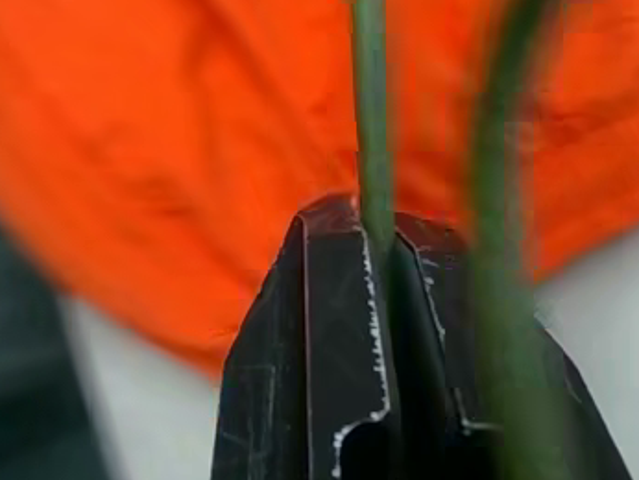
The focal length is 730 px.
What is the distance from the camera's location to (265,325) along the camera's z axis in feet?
0.229

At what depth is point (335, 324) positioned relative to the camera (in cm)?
6.6

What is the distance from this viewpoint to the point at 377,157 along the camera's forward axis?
0.279ft

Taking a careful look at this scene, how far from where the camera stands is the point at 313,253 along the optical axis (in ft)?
0.243

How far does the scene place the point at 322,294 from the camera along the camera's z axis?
2.72 inches

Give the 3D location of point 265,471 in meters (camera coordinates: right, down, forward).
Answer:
(-0.004, 0.018, 0.059)

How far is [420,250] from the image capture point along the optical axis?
0.074m

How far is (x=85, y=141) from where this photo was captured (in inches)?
6.46

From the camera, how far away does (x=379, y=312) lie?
0.221ft

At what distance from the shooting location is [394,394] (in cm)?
6.1

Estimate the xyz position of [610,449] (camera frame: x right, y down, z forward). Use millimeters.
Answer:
(24, 17, 61)
